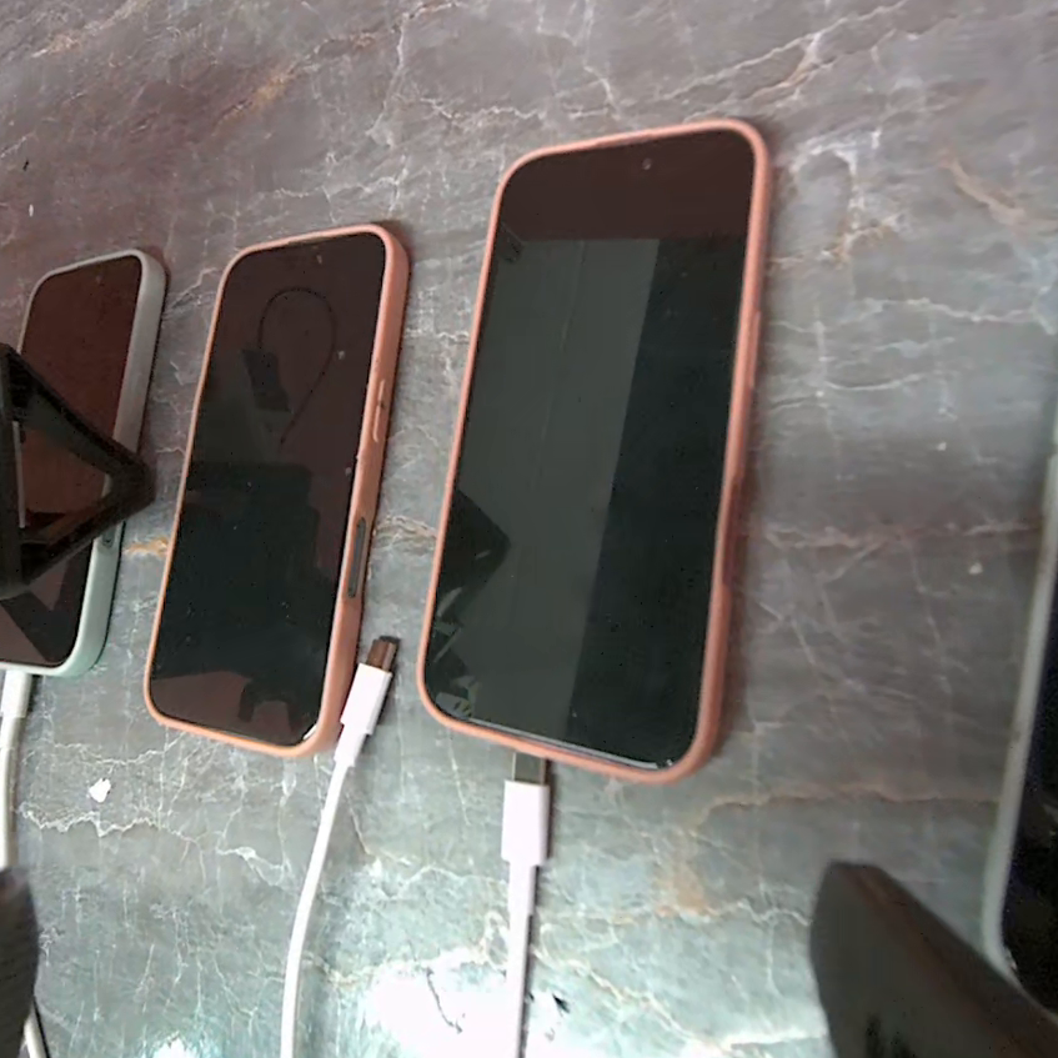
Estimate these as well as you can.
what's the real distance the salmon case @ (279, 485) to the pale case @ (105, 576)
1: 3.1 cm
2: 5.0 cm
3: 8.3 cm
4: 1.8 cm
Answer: 3
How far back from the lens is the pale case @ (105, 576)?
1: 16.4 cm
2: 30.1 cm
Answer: 2
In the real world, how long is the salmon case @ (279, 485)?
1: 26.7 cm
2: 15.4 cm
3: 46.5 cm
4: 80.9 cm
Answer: 2
